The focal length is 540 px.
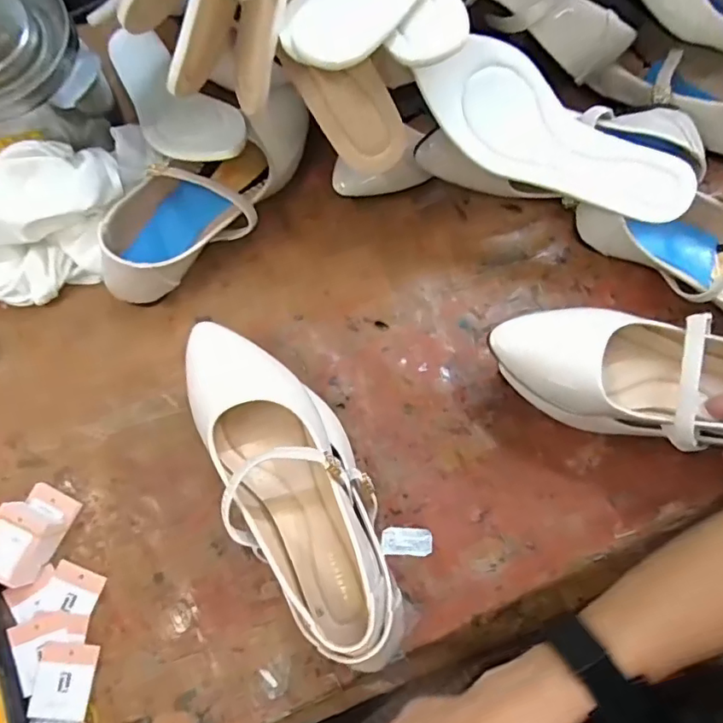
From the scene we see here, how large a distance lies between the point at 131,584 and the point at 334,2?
0.428 m

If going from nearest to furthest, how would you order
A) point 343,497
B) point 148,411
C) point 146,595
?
point 343,497 < point 146,595 < point 148,411

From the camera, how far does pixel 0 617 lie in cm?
40.1

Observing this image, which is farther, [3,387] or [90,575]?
[3,387]

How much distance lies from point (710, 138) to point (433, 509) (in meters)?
0.426

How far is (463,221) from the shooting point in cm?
49.8

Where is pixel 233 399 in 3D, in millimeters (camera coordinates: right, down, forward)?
(-88, 27, 377)

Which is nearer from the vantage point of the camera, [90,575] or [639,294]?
[90,575]

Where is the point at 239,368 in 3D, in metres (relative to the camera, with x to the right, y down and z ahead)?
(-0.085, 0.006, 0.384)

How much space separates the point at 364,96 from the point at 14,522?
398 mm

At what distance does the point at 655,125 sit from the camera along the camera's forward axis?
0.473m

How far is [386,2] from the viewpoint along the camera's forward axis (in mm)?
343

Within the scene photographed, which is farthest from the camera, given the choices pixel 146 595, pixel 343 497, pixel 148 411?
pixel 148 411

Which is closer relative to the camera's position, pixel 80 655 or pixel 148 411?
pixel 80 655

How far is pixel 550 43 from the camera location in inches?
17.85

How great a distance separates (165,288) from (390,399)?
0.208 meters

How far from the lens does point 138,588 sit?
412 mm

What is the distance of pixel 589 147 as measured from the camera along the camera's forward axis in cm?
41.5

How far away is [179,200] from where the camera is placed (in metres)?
0.494

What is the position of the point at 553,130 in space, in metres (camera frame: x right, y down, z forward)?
(0.146, -0.174, 0.414)

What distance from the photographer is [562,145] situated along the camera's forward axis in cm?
41.5

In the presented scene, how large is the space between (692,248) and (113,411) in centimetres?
52.0

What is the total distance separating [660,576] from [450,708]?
0.139 m
